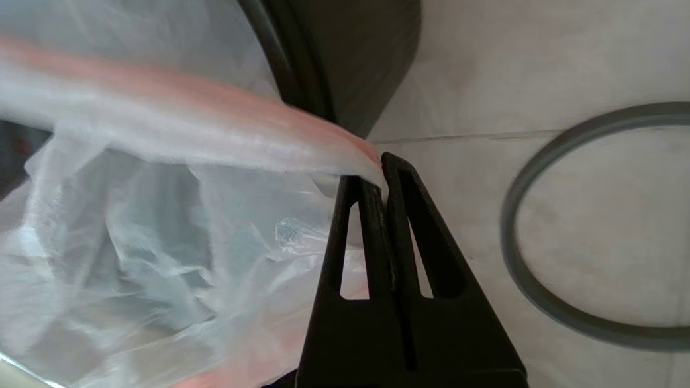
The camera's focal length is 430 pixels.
Question: How long would a straight line from the spot at (487, 173) to the spot at (592, 300) be? [centimetres]
Answer: About 18.8 cm

Question: Say how far the spot at (455, 209) is from the spot at (624, 120). [centimetres]
Answer: About 15.9 cm

Question: camera to the spot at (592, 300) distance pls
[centimetres]
Answer: About 43.4 cm

